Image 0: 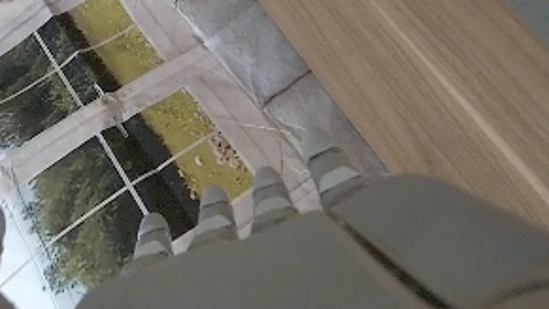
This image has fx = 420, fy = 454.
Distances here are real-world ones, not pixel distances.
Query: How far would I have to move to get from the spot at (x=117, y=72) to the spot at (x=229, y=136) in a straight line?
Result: Looks like 6.5 inches.
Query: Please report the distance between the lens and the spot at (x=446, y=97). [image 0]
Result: Approximately 15.5 inches.
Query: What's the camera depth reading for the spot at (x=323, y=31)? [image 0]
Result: Depth: 19.2 inches.
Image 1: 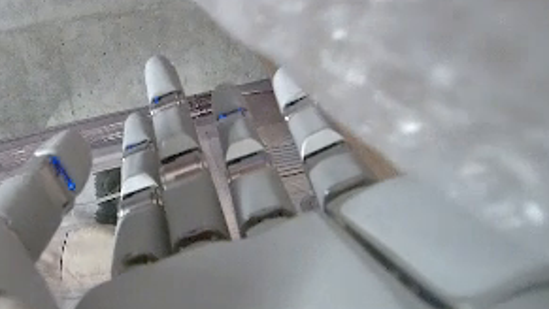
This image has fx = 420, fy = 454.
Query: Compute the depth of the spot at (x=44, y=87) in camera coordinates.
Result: Roughly 39.2 inches.
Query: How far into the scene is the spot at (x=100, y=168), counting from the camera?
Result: 32.1 inches.
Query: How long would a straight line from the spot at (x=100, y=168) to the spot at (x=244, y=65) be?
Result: Straight line: 18.9 inches.
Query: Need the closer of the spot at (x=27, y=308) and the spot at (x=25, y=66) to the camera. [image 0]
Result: Looks like the spot at (x=27, y=308).
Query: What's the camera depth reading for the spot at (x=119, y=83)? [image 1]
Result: It's 41.4 inches away.
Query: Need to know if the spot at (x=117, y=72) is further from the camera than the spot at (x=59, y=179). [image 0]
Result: yep
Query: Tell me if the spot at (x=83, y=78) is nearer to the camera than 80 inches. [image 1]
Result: yep
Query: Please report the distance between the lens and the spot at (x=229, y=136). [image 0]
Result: Approximately 19.9 inches.
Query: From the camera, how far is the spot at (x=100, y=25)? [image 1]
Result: Estimated at 37.9 inches.
